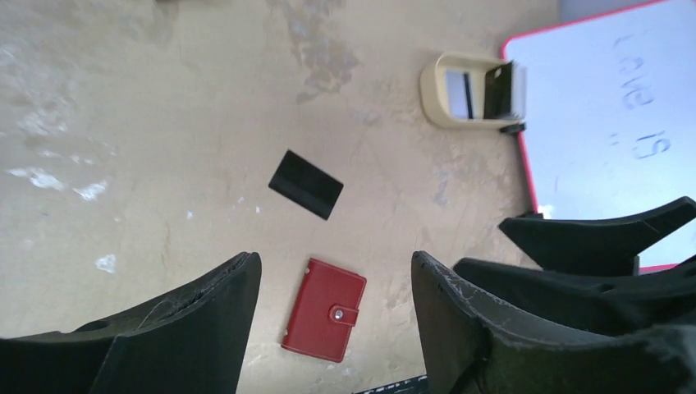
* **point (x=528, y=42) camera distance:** 23.8in
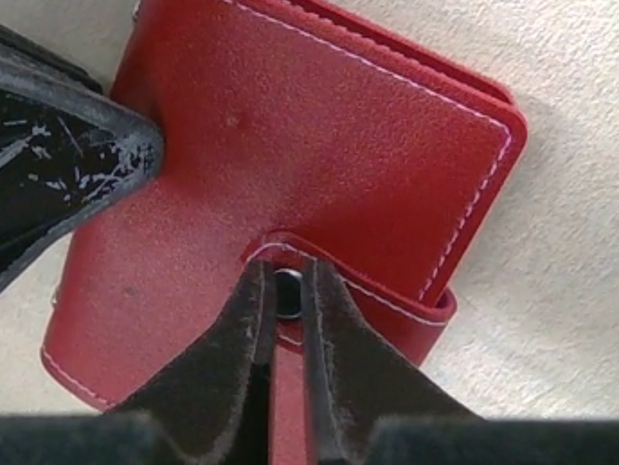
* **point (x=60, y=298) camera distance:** 7.1in
